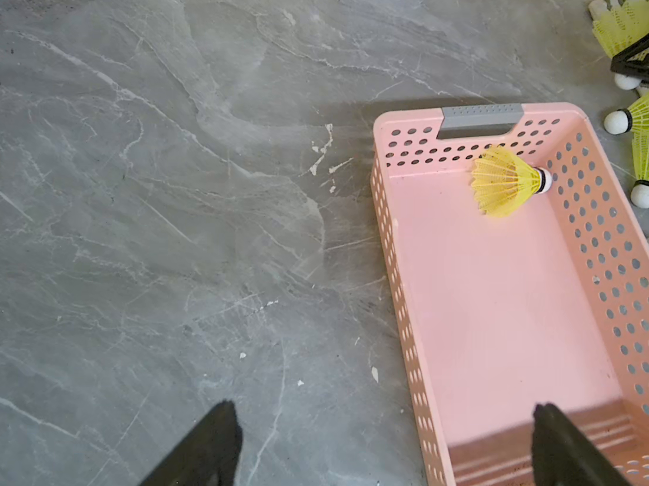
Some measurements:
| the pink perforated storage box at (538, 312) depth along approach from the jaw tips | 0.225 m |
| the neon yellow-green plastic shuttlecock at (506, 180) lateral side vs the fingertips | Right |
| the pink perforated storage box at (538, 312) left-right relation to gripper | Right |
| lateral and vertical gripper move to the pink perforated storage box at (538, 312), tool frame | 0.150 m to the right, 0.166 m down |
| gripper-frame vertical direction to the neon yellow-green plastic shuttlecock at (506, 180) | Down |
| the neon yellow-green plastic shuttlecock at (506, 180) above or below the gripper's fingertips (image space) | Above |
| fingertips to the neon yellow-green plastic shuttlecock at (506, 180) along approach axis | 0.289 m |
